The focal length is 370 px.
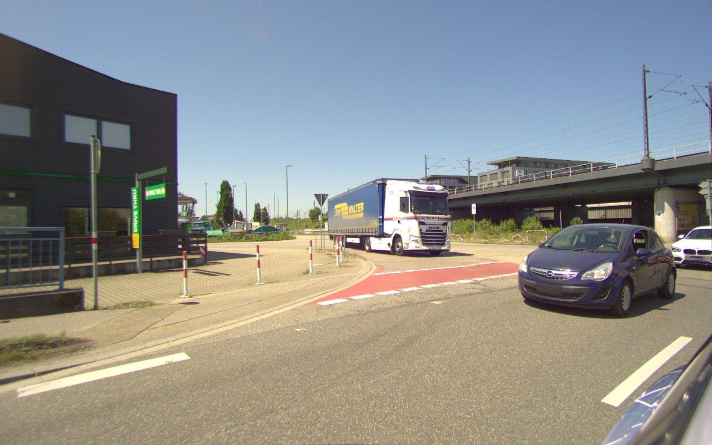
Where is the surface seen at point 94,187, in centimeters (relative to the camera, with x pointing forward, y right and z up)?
(1447, -1009, 117)

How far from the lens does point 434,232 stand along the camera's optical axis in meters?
18.1

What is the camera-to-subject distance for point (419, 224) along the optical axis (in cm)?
1786

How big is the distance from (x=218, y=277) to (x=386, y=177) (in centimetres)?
1197

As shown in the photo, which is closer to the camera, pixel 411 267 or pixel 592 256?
pixel 592 256

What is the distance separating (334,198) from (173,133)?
16.1 m

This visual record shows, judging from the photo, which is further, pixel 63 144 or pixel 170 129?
pixel 170 129

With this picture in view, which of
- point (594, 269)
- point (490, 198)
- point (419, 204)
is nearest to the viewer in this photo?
point (594, 269)

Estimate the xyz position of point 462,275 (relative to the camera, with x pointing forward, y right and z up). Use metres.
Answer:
(10.43, 3.17, -1.55)

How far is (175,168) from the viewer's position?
16.7m

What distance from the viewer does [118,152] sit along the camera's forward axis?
15.0m

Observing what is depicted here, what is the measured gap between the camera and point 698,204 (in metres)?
33.4

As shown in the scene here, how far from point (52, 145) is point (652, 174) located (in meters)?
44.2

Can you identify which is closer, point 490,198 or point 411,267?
point 411,267

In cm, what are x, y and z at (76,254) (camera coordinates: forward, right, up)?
(1162, -867, -109)

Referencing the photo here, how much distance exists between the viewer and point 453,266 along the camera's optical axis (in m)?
13.3

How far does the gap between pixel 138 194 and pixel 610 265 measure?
13.3 metres

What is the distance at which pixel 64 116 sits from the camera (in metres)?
13.8

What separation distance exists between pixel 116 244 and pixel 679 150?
39768 mm

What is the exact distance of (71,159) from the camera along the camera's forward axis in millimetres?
13912

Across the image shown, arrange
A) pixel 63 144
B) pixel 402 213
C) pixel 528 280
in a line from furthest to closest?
pixel 402 213 > pixel 63 144 > pixel 528 280

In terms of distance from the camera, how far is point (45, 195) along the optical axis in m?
13.3

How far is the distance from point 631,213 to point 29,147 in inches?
3191
